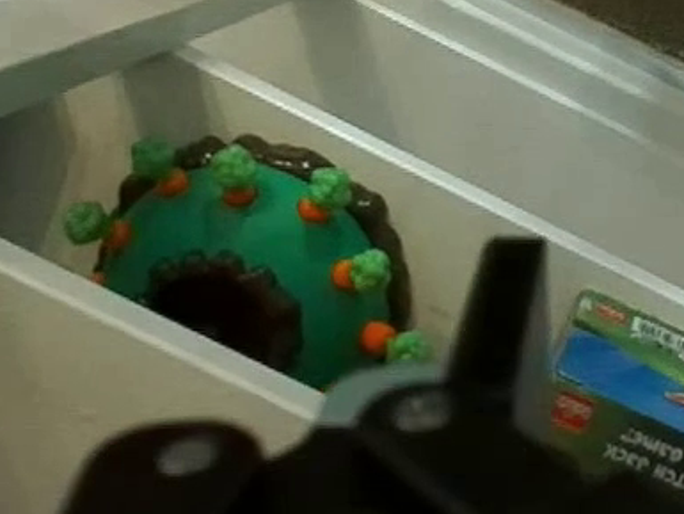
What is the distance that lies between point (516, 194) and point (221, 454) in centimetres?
97.8

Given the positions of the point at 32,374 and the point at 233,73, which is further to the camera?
the point at 233,73

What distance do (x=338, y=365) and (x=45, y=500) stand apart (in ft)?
0.820

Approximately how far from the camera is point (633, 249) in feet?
3.495

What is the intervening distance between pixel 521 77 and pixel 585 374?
433 millimetres

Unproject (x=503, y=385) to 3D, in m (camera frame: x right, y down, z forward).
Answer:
(0.016, 0.012, 0.127)

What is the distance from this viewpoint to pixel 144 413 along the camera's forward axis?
52.4 cm

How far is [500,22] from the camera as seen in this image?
104.6 cm

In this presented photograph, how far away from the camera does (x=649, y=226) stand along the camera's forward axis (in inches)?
41.54

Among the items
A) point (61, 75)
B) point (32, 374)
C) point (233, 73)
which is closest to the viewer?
point (32, 374)

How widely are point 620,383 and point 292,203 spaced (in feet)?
0.700

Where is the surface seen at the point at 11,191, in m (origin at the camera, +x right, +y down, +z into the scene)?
(-0.191, -0.041, 0.845)

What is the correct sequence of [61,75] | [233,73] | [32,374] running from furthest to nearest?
1. [233,73]
2. [61,75]
3. [32,374]

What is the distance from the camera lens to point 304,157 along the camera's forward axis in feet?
2.550

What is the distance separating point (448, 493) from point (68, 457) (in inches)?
17.72

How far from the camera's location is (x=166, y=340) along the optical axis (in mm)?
517

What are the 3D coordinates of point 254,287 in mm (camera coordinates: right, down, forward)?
(-45, 16, 749)

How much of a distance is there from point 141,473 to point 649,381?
59.5cm

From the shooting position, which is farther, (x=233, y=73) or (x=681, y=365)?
(x=233, y=73)

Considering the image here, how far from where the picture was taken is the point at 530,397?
0.137m

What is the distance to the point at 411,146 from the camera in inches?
42.86

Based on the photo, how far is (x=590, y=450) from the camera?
25.95 inches
